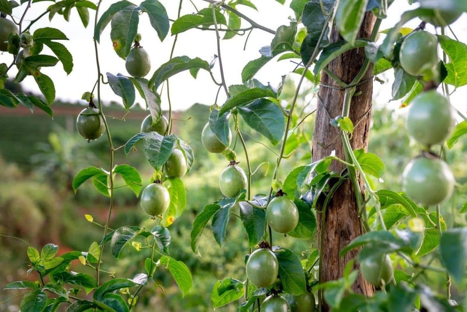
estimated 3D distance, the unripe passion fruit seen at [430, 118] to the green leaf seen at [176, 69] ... 48.2 cm
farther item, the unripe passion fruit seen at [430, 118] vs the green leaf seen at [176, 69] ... The green leaf
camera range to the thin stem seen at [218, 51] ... 105.6 cm
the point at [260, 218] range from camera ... 98.0 cm
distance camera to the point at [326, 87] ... 107.2 cm
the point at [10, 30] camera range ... 112.5 cm
